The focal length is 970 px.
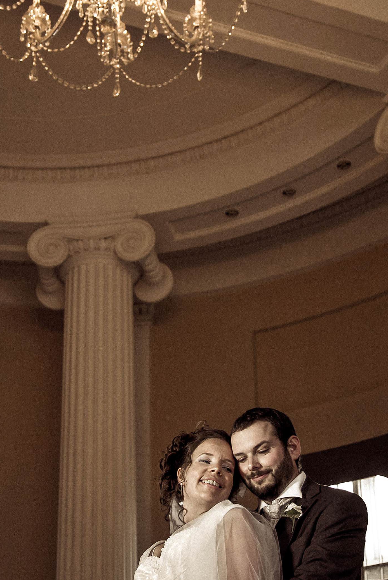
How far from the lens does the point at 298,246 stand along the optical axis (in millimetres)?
9399

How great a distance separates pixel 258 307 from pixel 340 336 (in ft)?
3.05

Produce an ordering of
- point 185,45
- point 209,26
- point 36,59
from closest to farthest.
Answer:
1. point 209,26
2. point 185,45
3. point 36,59

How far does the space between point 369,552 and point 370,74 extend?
158 inches

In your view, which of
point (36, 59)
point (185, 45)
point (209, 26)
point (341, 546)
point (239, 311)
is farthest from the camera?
point (239, 311)

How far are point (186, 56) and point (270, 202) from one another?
1.61 meters

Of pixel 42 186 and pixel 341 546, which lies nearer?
pixel 341 546

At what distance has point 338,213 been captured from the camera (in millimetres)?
9060

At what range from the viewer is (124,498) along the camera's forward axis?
798 centimetres

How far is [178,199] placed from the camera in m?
8.75

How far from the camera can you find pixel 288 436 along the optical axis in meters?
3.63

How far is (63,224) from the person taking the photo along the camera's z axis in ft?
28.9

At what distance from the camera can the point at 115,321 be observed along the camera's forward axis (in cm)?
861

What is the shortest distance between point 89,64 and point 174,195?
1.50 m

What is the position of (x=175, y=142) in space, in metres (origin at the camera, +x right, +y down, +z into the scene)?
(-0.17, -1.36, 8.89)

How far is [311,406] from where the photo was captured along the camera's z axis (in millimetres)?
8804

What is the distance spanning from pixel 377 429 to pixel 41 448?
10.5ft

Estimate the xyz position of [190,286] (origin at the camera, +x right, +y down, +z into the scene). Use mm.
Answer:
(-35, -35, 9786)

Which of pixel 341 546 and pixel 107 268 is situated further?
pixel 107 268

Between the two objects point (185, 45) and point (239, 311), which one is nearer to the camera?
point (185, 45)

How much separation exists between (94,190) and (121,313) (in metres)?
1.21

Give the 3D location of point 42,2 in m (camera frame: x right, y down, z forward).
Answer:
(-1.10, -2.09, 6.94)

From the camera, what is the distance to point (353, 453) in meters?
8.33
